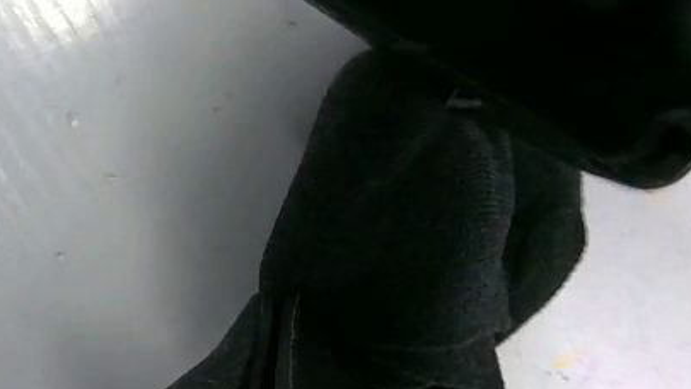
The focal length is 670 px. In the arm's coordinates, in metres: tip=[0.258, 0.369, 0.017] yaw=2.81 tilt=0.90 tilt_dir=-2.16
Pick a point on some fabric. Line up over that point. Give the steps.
Fabric: at (429, 232)
Where the gripper would land: (270, 307)
Error right in the image ≈ 0.024 m
Error up in the image ≈ 0.018 m
Image right, in the arm's axes = (cos(yaw), sin(yaw)) = (cos(2.81), sin(2.81)) = (-0.946, 0.326)
Image up, in the arm's axes = (-sin(yaw), cos(yaw)) = (-0.326, -0.946)
Move = error right × image right + error up × image up = 0.024 × (-0.946, 0.326) + 0.018 × (-0.326, -0.946) = (-0.029, -0.009) m
Goal = tip + move = (0.258, 0.369) + (-0.029, -0.009) = (0.229, 0.360) m
Distance to move = √((-0.029)² + (-0.009)²) = 0.030 m
Lined up before the move (within 0.02 m)? 0.030 ≥ 0.02, so no
